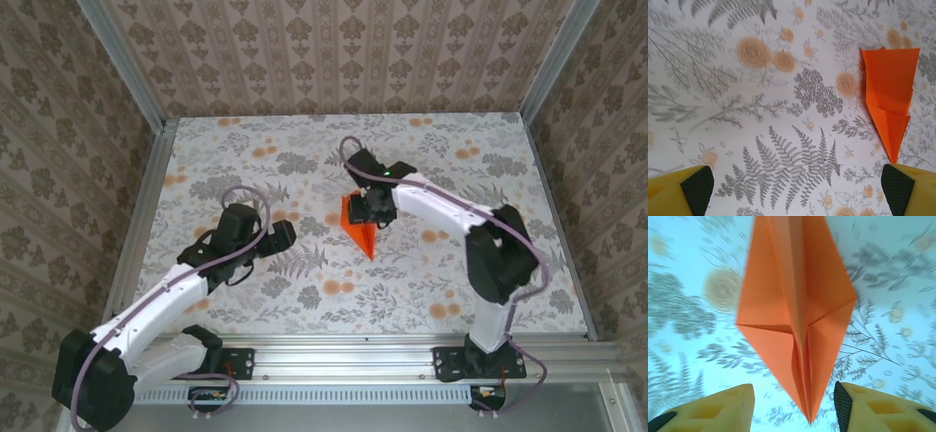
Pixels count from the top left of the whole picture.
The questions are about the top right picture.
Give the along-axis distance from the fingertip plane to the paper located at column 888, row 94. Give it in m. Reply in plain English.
The approach-axis offset between the TCP and the paper located at column 888, row 94 is 0.188 m.

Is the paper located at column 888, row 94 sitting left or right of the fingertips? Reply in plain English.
The lateral correction needed for the paper located at column 888, row 94 is to the right.

